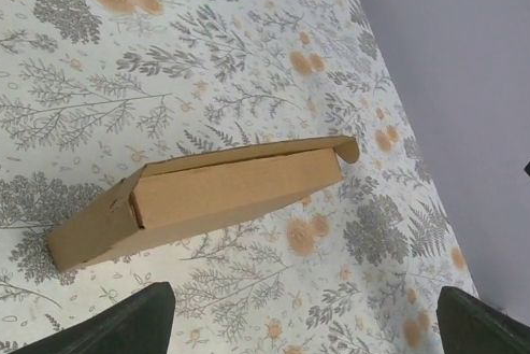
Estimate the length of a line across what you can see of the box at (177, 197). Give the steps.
True span ≈ 25.2 cm
Edge pixels: (47, 235), (357, 146)
Span in pixels = √((357 - 47)² + (235 - 146)²) = 323 px
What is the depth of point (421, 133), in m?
0.878
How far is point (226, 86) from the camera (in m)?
0.531
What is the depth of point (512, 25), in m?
0.747
